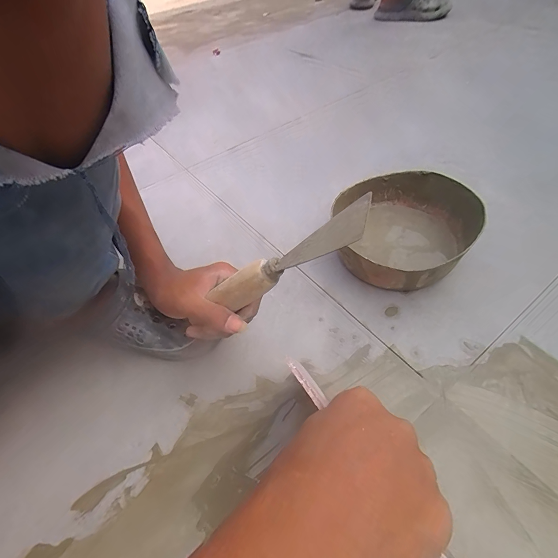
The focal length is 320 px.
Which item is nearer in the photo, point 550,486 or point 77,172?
point 77,172

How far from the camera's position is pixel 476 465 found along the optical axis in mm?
298

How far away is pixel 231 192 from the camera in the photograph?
590mm

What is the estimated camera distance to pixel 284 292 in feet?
1.44

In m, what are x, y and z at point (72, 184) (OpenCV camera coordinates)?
(-0.128, -0.058, 0.199)

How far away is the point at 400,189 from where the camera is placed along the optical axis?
0.50m

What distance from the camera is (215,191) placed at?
0.59 metres

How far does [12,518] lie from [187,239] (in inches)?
14.90

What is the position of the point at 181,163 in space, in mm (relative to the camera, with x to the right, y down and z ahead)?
(-203, -241, 668)

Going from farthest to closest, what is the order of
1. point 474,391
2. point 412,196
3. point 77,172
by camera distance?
point 412,196, point 474,391, point 77,172

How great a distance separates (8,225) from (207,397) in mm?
245

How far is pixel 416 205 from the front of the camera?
1.633 feet

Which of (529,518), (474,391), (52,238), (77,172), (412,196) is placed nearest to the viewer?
(77,172)

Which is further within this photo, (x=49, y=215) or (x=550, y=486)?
(x=550, y=486)

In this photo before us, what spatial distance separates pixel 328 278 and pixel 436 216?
19.6 centimetres

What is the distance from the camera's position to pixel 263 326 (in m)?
0.41

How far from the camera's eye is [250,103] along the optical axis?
0.88 metres

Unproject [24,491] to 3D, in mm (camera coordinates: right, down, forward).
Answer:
(-252, 211, 319)

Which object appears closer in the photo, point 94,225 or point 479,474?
point 94,225

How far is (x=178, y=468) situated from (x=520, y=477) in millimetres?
317

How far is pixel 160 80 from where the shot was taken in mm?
218

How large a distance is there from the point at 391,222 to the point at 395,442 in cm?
37.9

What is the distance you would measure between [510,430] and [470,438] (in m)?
0.04
